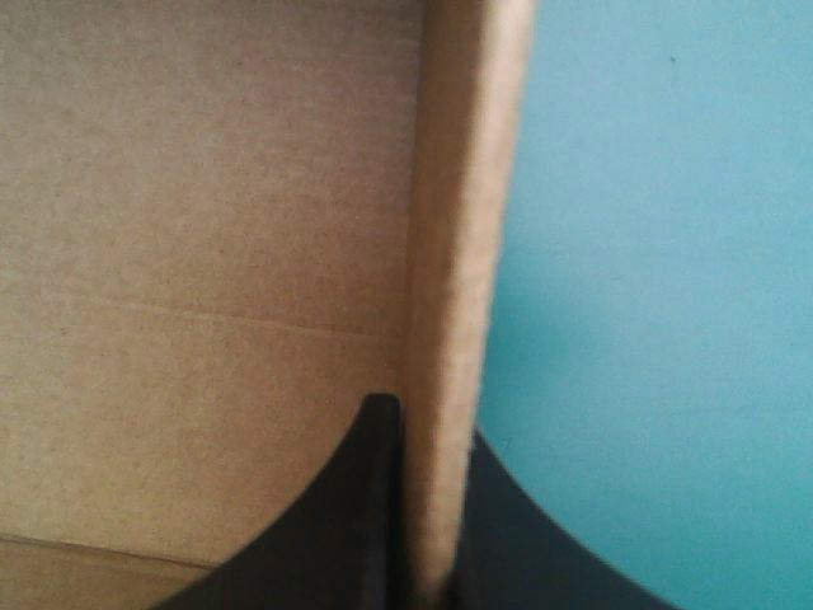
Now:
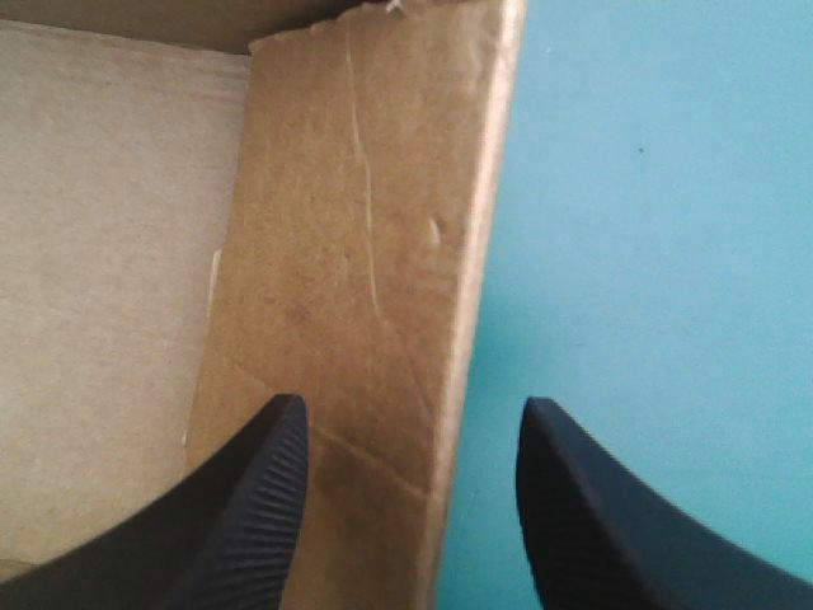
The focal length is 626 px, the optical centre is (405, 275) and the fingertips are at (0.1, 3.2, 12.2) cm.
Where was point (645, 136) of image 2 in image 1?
[677, 44]
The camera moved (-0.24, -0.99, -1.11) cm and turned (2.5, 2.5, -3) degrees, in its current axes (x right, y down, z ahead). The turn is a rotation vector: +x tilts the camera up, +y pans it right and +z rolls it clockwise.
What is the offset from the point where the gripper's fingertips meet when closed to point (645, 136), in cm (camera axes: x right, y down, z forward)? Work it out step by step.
In image 1: (677, 44)
Lens distortion: small
Without the rotation = (677, 44) rotated by (-2.5, -2.5, 3) degrees = (652, 92)
Shift in y = 92 - 136 = -44 px
Pixels from centre = 92 - 275 = -183 px
Depth = (focal length * move down - pixels from centre * move ahead) / shift = (626 * (-0.99) - (-183) * (-1.11)) / (-44) = (-619.74 - 203.13) / (-44) = -822.87 / (-44) = 18.7 cm
Right of the camera = (x - centre x) * depth / focal length = (645 - 405) * 18.7 / 626 = 7.2 cm
Down from the camera = (y - centre y) * depth / focal length = (136 - 275) * 18.7 / 626 = -4.2 cm
From the fingertips = (right, down, depth) - fingertips = (7.2, -4.2, 18.7) - (0.1, 3.2, 12.2) = (7.1, -7.4, 6.5) cm
Would the fingertips close on that exact spot? no
